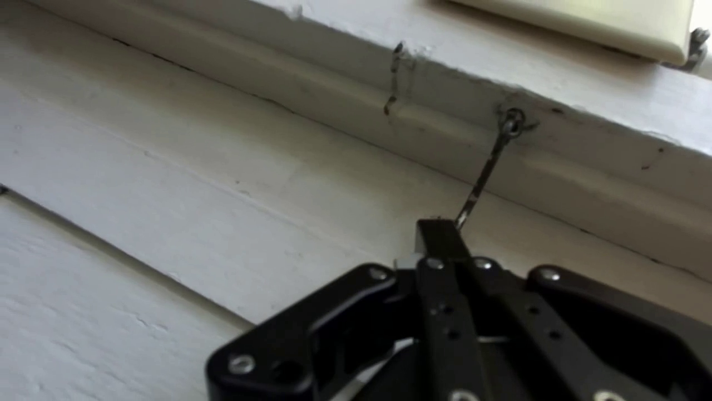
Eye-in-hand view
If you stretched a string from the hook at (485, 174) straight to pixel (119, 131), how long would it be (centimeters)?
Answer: 20.2 cm
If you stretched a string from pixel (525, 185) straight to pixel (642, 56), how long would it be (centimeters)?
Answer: 7.3 cm
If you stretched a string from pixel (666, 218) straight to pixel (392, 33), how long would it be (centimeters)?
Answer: 14.5 cm
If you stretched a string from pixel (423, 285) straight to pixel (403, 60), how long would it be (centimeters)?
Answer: 11.3 cm
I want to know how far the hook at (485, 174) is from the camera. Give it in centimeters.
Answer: 18.1 cm
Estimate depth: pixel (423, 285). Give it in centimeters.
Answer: 11.4 cm
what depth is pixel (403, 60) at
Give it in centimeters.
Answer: 18.5 cm
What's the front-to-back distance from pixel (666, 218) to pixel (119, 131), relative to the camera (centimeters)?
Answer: 5.6 cm
